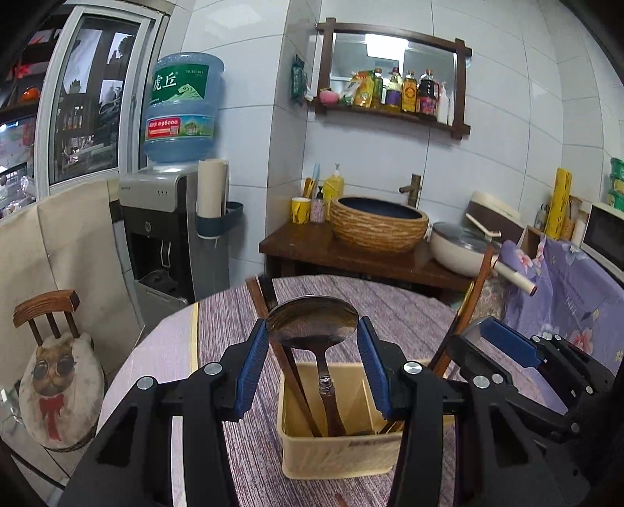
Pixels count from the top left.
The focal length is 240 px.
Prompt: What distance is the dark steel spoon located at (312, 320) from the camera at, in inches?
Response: 4.4 inches.

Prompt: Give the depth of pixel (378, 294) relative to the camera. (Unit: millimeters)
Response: 567 millimeters.

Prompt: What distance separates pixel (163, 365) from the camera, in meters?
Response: 0.298 meters.

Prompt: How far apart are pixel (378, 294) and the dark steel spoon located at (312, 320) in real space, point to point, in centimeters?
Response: 48.6 centimeters.

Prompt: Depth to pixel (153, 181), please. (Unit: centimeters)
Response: 55.2 centimeters.

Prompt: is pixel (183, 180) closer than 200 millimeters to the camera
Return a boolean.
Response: False

